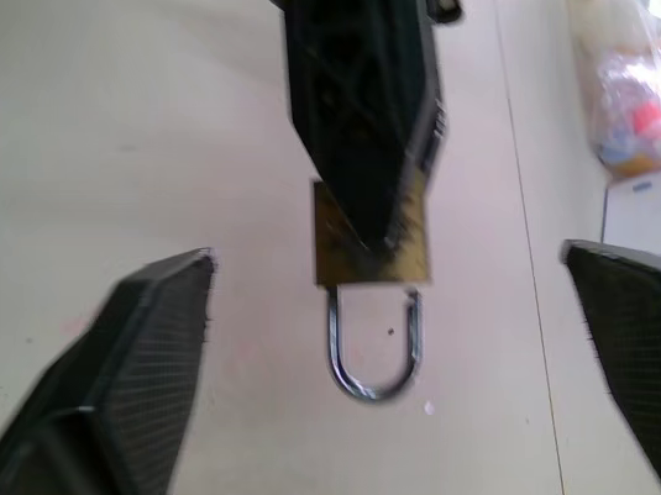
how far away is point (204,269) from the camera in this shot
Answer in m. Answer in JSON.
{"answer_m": 0.092}

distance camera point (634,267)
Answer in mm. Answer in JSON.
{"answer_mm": 76}

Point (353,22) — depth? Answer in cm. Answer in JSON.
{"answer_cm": 8.7}

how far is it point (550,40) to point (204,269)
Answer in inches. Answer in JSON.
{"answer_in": 18.3}

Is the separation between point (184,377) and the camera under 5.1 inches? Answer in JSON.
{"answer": true}

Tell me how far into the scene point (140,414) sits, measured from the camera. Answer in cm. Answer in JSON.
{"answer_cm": 6.5}

